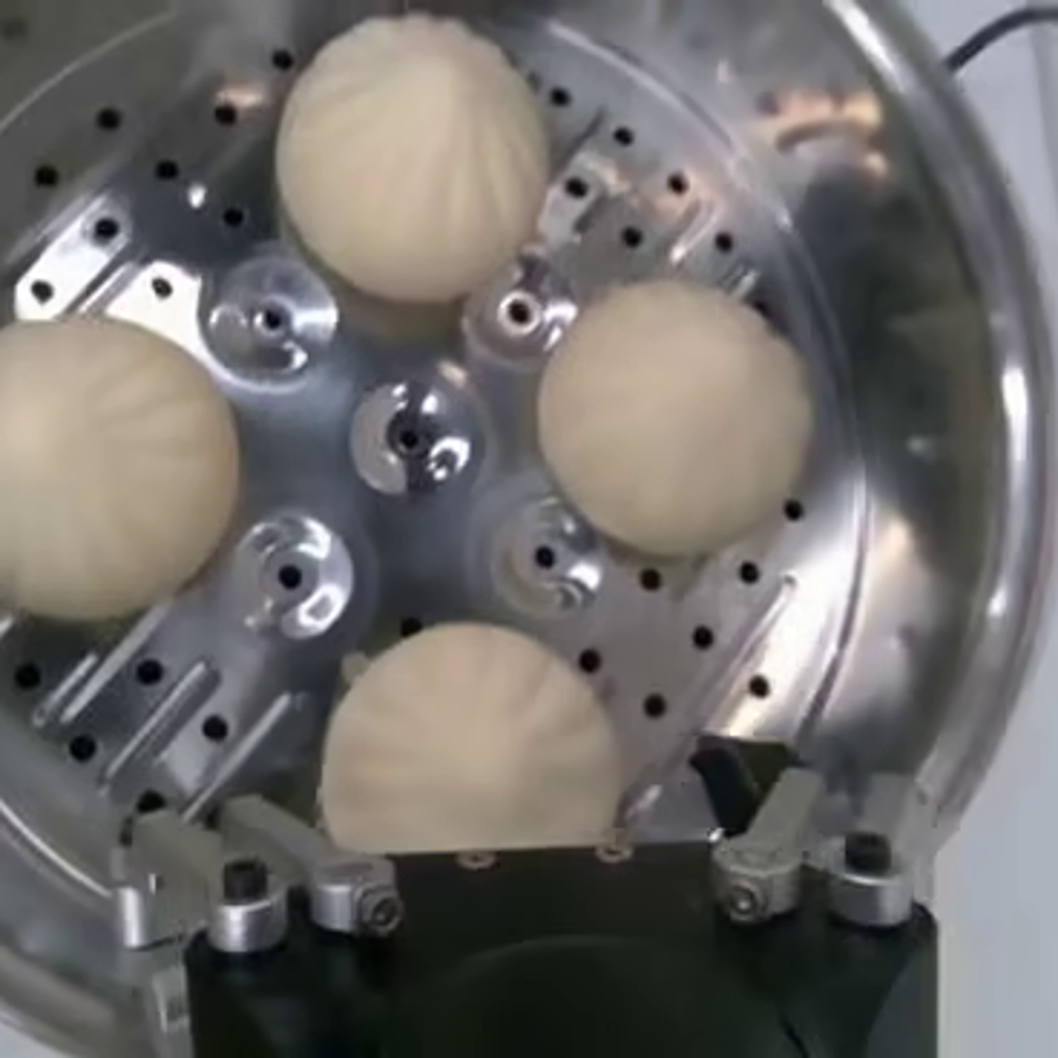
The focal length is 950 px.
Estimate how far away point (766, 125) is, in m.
0.265
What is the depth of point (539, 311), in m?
0.276
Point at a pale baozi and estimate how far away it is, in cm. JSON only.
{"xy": [81, 432], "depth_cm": 20.4}
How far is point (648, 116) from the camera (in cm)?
28.6
